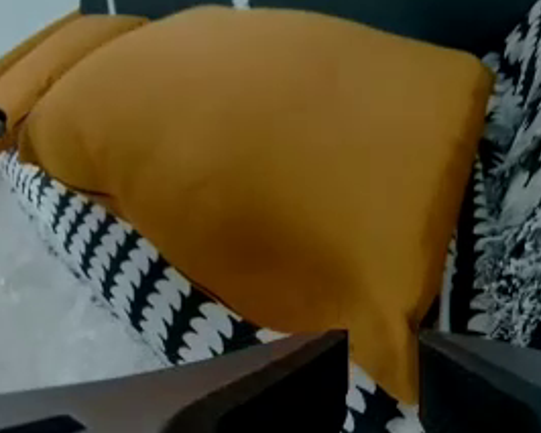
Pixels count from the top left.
Q1. What's the range from the camera to the surface at column 96, row 259 (centimetres)? Digits only.
A1. 39.4

Q2. Has the surface at column 450, row 220 got more than 8 centimetres of space between it and the camera? Yes or no?
A2. yes

Q3. Report the point-to-point distance between the surface at column 96, row 259 and the surface at column 535, row 45. (Unit: centimetres) Digits only.
A3. 58.6

